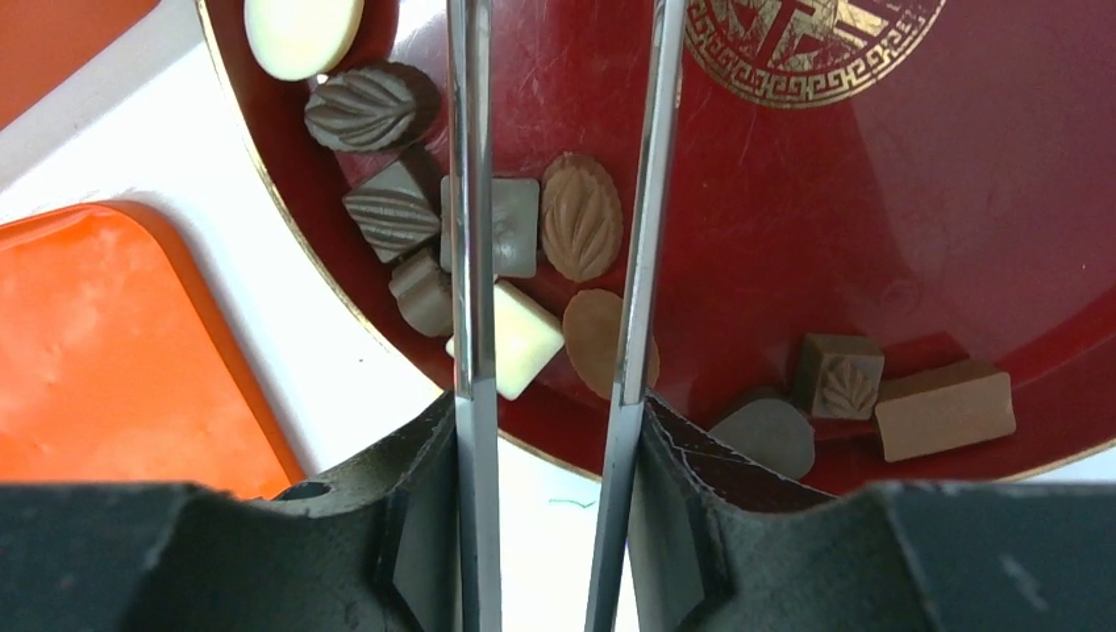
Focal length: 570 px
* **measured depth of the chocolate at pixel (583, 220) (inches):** 6.1
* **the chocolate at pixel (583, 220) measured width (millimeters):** 22
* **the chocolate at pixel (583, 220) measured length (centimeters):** 3.4
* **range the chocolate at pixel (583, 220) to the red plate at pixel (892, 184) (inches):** 3.4
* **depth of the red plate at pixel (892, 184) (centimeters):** 15.8
